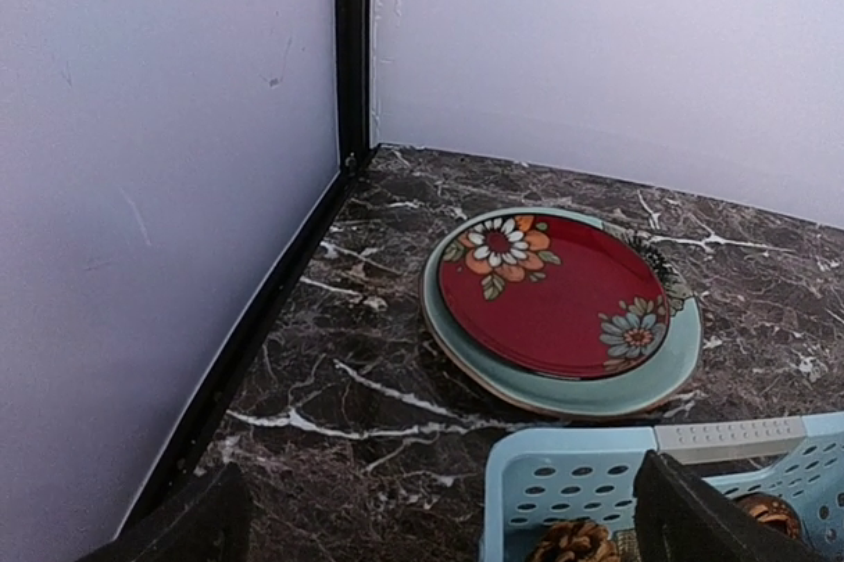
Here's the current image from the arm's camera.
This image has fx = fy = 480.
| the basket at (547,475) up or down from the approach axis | down |
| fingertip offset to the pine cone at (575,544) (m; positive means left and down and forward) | [-0.057, 0.096, 0.037] |
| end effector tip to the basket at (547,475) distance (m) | 0.085 |
